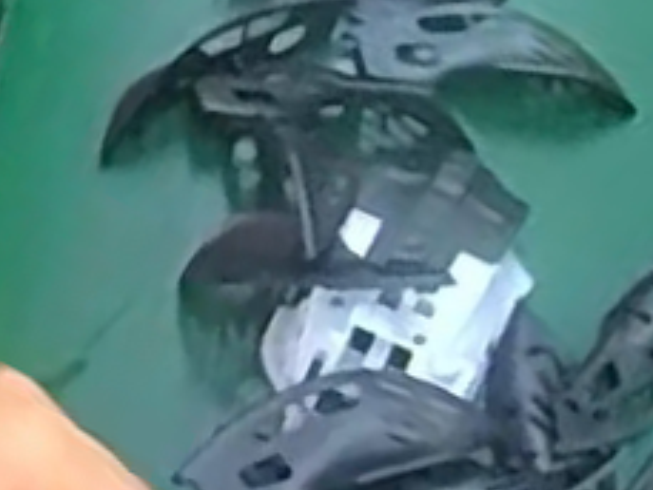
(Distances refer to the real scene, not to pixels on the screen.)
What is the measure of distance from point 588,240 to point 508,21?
0.088m

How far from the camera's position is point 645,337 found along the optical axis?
546 mm

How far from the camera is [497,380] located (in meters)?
0.533

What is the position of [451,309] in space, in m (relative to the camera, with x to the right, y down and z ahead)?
(0.039, 0.020, 0.522)

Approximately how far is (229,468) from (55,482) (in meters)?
0.139

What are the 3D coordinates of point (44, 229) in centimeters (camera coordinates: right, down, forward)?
(-9.7, -0.5, 56.8)

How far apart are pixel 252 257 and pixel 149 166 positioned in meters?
0.078

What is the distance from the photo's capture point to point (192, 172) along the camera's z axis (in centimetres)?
58.6

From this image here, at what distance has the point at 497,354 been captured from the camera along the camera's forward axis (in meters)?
0.534

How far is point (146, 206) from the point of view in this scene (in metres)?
0.576

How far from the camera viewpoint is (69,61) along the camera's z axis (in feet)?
1.969

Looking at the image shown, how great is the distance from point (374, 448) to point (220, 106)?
0.138m

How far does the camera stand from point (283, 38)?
23.37 inches

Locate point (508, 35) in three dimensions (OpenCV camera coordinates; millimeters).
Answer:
(64, -74, 600)

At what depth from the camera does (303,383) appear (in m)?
0.521

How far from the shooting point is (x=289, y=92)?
57.5 cm
